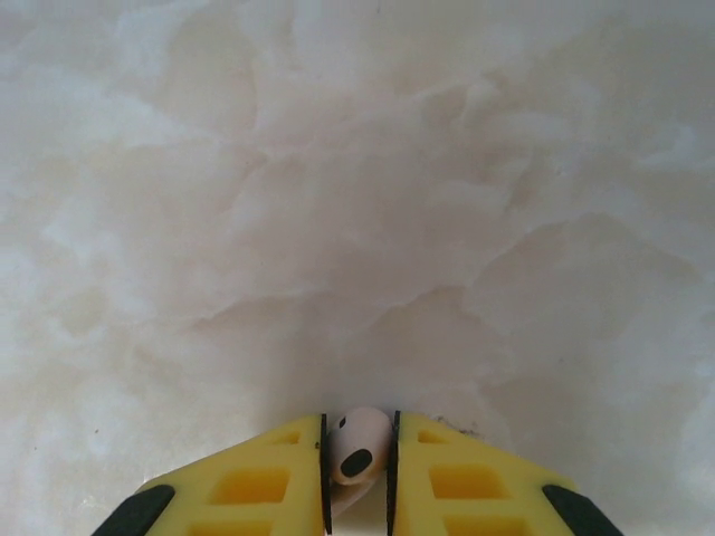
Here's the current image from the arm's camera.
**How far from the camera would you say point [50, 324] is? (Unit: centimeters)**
Around 9.7 centimeters.

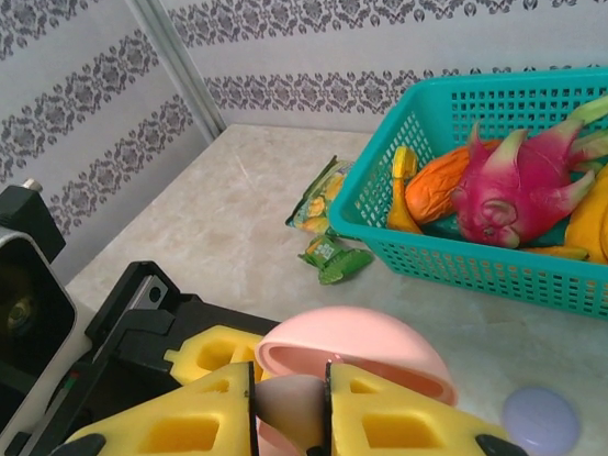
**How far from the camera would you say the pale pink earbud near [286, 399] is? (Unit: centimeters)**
Around 8.2 centimeters.

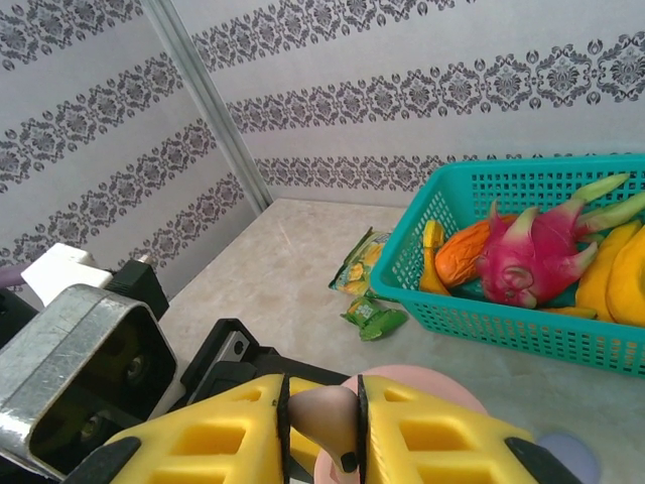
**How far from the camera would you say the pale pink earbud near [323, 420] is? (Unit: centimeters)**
Around 8.4 centimeters.

